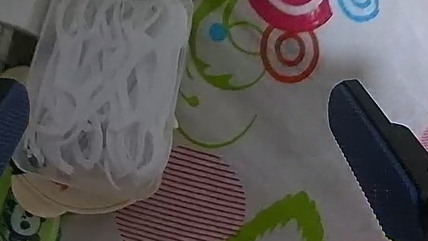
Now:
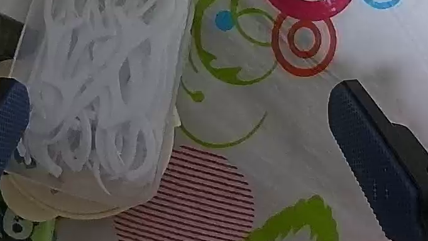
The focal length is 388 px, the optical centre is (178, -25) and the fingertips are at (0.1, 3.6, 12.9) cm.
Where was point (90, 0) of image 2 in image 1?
[99, 14]
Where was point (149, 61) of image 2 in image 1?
[155, 70]
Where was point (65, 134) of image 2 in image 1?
[77, 136]
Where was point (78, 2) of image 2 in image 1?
[88, 16]
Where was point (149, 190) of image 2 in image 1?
[150, 187]
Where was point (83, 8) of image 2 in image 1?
[93, 21]
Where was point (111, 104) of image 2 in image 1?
[120, 109]
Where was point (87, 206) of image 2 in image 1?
[93, 202]
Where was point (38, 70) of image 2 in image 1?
[50, 78]
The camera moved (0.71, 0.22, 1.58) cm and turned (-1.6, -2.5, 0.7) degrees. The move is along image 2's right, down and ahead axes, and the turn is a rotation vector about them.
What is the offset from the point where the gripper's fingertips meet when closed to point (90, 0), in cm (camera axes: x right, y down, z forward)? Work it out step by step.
In image 1: (99, 14)
Lens distortion: small
Without the rotation = (99, 14) rotated by (1.6, 2.5, -0.7) degrees = (117, 4)
Shift in x = 117 - 90 = 27 px
Pixels from centre = 117 - 178 = -61 px
Depth = (focal length × move right - pixels from centre × move ahead) / shift = (388 × 0.71 - (-61) × 1.58) / 27 = (275.48 - (-96.38)) / 27 = 371.86 / 27 = 13.8 cm
Right of the camera = (x - centre x) × depth / focal length = (90 - 178) × 13.8 / 388 = -3.1 cm
Down from the camera = (y - centre y) × depth / focal length = (0 - (-25)) × 13.8 / 388 = 0.9 cm
From the fingertips = (right, down, depth) - fingertips = (-3.1, 0.9, 13.8) - (0.1, 3.6, 12.9) = (-3.2, -2.7, 0.9) cm
Between the fingers? no
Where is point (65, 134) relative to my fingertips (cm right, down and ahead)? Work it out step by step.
In image 1: (77, 136)
Lens distortion: large, but it has little effect on this depth
Without the rotation = (77, 136) rotated by (1.6, 2.5, -0.7) degrees = (98, 123)
Shift in x = 98 - 65 = 33 px
Pixels from centre = 98 - 178 = -80 px
Depth = (focal length × move right - pixels from centre × move ahead) / shift = (388 × 0.71 - (-80) × 1.58) / 33 = (275.48 - (-126.4)) / 33 = 401.88 / 33 = 12.2 cm
Right of the camera ≈ -3.9 cm
Down from the camera ≈ 5.5 cm
From the fingertips = (right, down, depth) - fingertips = (-3.9, 5.5, 12.2) - (0.1, 3.6, 12.9) = (-4.0, 1.9, -0.7) cm
Between the fingers? maybe
